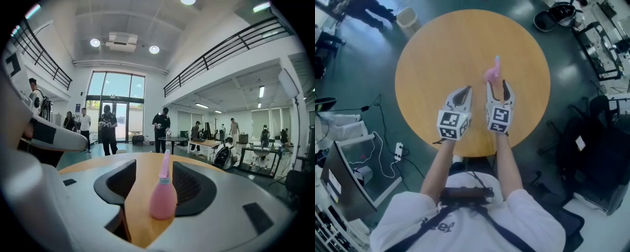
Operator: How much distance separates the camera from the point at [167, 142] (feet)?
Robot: 12.4
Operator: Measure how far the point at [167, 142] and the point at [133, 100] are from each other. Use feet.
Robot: 9.0
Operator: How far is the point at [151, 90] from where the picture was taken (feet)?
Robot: 11.8
